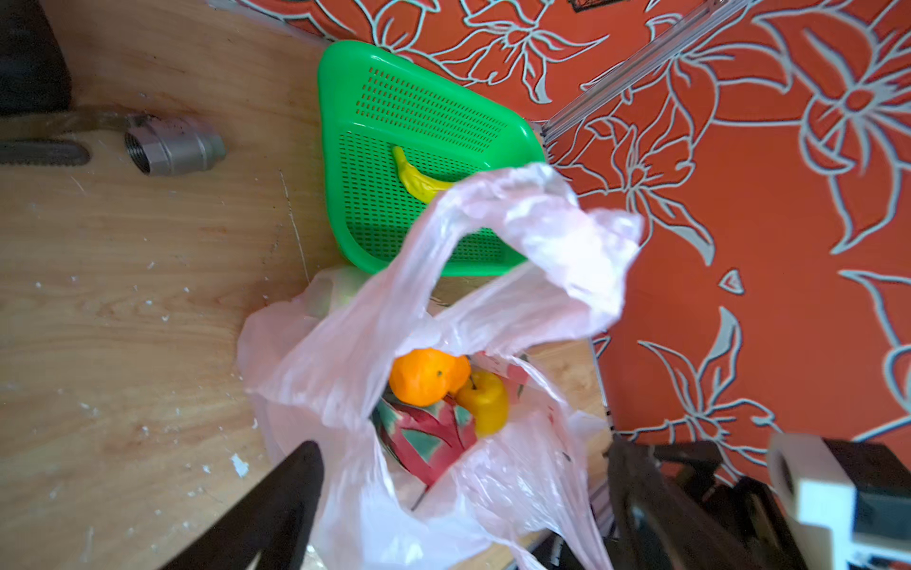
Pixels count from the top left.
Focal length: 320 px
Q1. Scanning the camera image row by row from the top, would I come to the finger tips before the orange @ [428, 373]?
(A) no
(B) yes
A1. A

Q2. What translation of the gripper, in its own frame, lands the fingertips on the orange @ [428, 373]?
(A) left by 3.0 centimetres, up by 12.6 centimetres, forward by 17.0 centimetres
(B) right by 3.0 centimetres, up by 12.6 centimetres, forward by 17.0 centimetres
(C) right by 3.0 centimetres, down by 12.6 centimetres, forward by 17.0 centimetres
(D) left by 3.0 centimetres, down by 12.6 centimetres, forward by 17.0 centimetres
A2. D

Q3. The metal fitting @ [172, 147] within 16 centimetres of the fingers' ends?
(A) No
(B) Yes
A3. A

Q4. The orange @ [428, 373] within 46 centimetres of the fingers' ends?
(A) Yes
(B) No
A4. A

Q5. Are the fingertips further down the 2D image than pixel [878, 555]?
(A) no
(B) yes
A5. A

